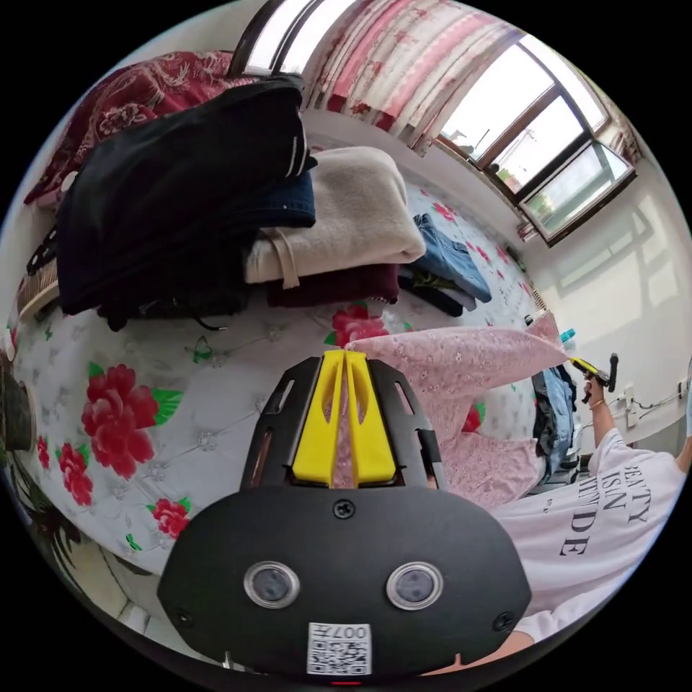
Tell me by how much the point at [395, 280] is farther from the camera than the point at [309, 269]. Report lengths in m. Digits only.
0.063

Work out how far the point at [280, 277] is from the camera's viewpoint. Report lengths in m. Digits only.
0.282

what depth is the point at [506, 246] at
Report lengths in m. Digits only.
1.536

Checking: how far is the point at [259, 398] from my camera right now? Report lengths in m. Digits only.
0.316

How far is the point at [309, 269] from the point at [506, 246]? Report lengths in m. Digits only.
2.319

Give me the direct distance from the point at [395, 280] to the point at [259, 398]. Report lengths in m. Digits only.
0.311

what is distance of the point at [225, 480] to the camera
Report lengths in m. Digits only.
0.245

